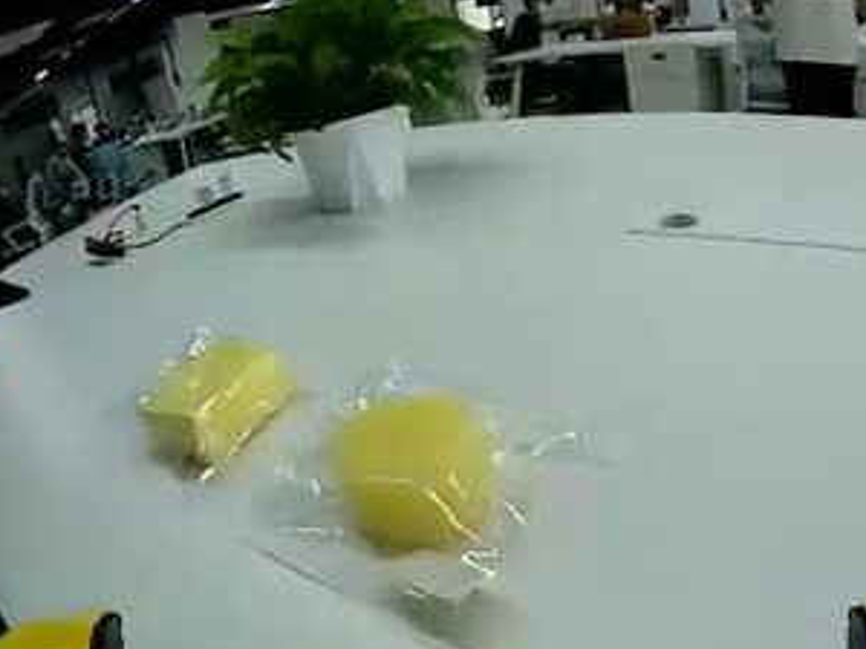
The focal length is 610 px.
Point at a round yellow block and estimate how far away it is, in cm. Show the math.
Location: (417, 471)
Opposite edges: (330, 474), (500, 474)
Span in pixels = 500 - 330 = 170 px
Actual span ≈ 8.0 cm
Distance = focal length · actual span / span in pixels = 610 · 8.0 / 170 = 28.7 cm
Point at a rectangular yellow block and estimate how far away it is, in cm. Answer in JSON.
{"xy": [215, 393], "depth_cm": 35.9}
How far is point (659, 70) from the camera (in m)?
2.846
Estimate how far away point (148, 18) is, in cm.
528.1
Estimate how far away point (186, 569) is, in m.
0.281
